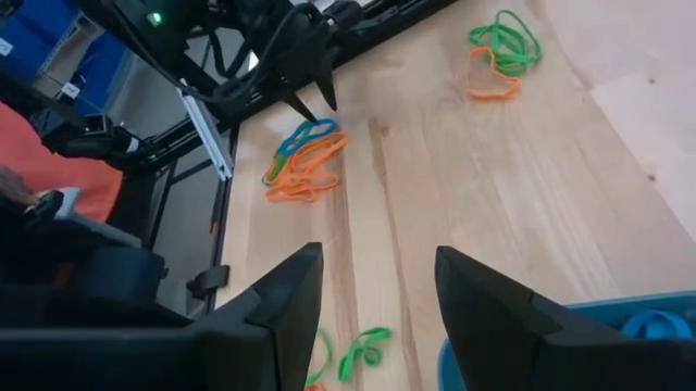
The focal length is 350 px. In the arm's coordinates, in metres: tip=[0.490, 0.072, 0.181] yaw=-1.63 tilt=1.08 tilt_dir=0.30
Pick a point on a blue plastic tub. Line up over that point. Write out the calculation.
Blue plastic tub: pixel (610, 311)
Spot straight below the gripper: (514, 354)
Offset right in the picture ≈ 0.059 m
Offset up in the picture ≈ 0.005 m
Picture right, in the arm's axes = (cos(yaw), sin(yaw)) = (cos(-1.63), sin(-1.63)) = (-0.059, -0.998)
Picture up, in the arm's axes = (-sin(yaw), cos(yaw)) = (0.998, -0.059)
Move = offset right * picture right + offset up * picture up = 0.059 * (-0.059, -0.998) + 0.005 * (0.998, -0.059) = (0.002, -0.059) m
Goal = tip + move = (0.490, 0.072) + (0.002, -0.059) = (0.492, 0.013) m
Length of the move = sqrt(0.002^2 + (-0.059)^2) = 0.059 m
Lined up to begin with (within 0.02 m)? 0.059 >= 0.02, so no
